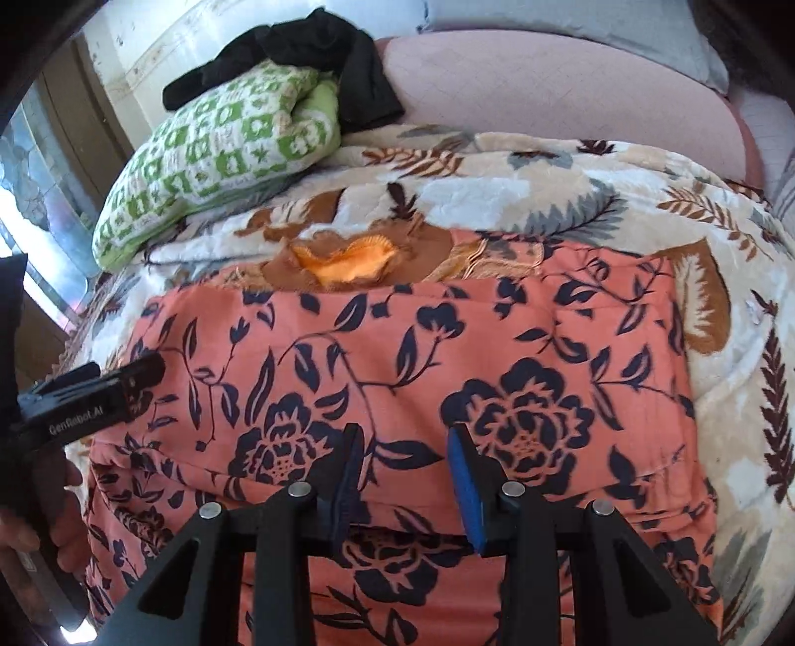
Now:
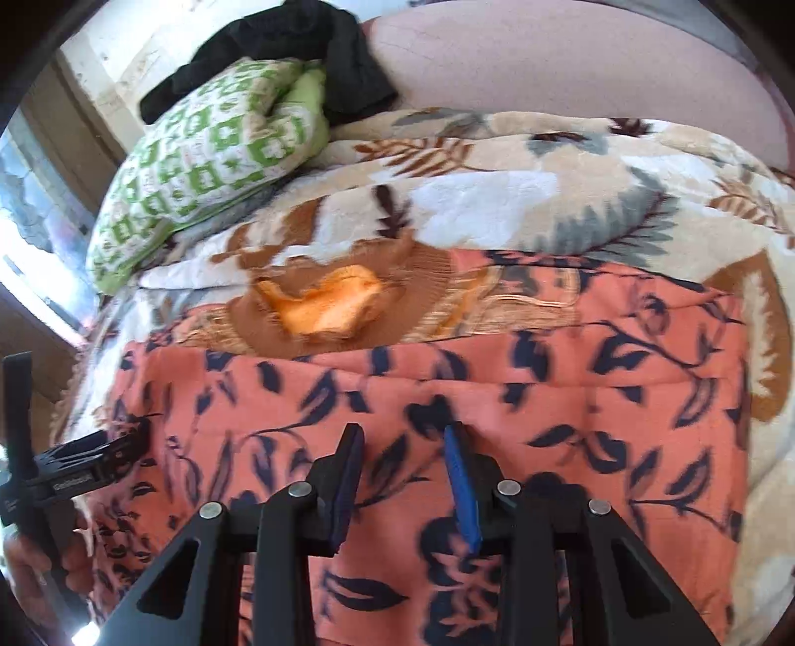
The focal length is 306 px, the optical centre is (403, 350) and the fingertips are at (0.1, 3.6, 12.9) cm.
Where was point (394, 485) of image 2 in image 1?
[414, 372]
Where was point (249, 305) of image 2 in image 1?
[280, 264]
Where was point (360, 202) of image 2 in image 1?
[374, 194]
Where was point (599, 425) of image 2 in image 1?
[564, 333]
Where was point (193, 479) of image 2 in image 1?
[228, 399]
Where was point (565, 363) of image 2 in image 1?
[536, 296]
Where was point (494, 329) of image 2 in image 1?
[483, 277]
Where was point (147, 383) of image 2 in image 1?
[171, 317]
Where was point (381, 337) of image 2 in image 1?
[400, 281]
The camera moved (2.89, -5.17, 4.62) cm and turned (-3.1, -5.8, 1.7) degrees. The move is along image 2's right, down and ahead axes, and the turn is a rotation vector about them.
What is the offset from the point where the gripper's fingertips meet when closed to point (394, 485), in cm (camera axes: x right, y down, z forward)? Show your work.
Same point in image 1: (414, 372)
Lens distortion: too large to triangulate
Depth: about 11.4 cm
Right of the camera: about -0.4 cm
Down from the camera: about 5.4 cm
Offset = (right, down, depth) - fingertips = (-0.4, 5.4, 11.4) - (0.1, 3.6, 12.9) = (-0.5, 1.8, -1.5) cm
Between the fingers? maybe
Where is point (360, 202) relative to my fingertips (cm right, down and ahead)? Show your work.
Same point in image 1: (374, 194)
Lens distortion: large, but it has little effect on this depth
Corrected for the turn = (374, 194) rotated by (3.1, 5.8, -1.7) degrees = (400, 174)
Disparity in x = 400 - 360 = 40 px
Pixels from centre = 400 - 403 = -3 px
Depth = (focal length * move right - pixels from centre * move ahead) / disparity = (306 * 2.89 - (-3) * 4.62) / 40 = (884.34 - (-13.86)) / 40 = 898.2 / 40 = 22.5 cm
Right of the camera: about -3.4 cm
Down from the camera: about -12.0 cm
Offset = (right, down, depth) - fingertips = (-3.4, -12.0, 22.5) - (0.1, 3.6, 12.9) = (-3.5, -15.6, 9.6) cm
Between the fingers? no
